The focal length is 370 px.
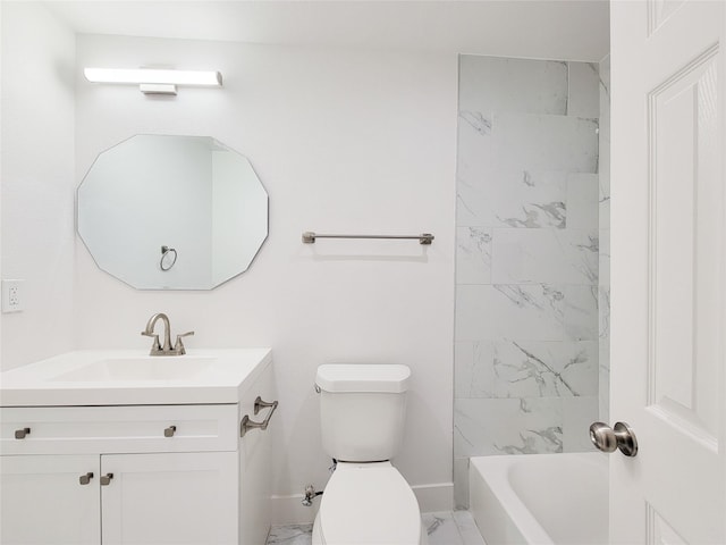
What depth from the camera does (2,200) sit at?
133 cm

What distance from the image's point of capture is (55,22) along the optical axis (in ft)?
5.16

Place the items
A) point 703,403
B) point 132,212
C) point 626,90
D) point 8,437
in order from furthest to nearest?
1. point 132,212
2. point 8,437
3. point 626,90
4. point 703,403

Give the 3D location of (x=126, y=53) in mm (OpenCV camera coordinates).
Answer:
(-1101, -1016, 1705)

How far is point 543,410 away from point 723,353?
1551 mm

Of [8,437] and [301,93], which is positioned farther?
[301,93]

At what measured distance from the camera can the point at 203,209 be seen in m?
1.73

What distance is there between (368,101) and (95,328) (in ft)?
5.48

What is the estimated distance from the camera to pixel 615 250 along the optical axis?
73 centimetres

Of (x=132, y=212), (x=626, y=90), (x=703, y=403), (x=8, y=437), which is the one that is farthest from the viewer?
(x=132, y=212)

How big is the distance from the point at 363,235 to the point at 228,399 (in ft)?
3.07

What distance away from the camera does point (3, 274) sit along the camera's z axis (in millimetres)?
1337

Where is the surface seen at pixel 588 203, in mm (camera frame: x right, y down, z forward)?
(1159, -353, 1885)

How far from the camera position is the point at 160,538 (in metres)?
1.16

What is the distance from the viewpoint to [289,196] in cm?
177

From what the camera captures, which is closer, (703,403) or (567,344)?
(703,403)

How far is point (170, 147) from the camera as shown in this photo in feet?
5.65

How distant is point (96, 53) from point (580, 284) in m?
2.59

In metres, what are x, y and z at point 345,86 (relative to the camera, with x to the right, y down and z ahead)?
(-0.09, -0.90, 1.78)

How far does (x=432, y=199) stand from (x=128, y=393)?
1.47 metres

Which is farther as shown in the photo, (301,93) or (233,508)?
(301,93)

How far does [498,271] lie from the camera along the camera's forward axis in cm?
184

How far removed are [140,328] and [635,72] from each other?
1964 millimetres
